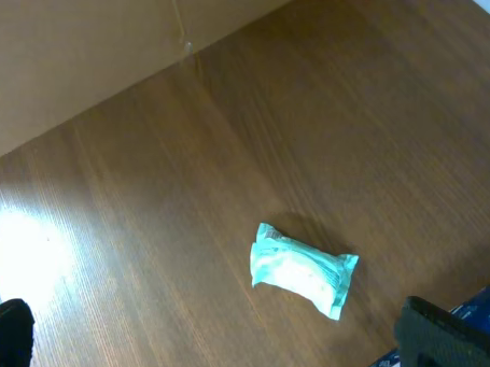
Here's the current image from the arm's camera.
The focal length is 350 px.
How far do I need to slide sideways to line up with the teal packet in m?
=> right 0.073 m
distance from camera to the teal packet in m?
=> 0.390 m
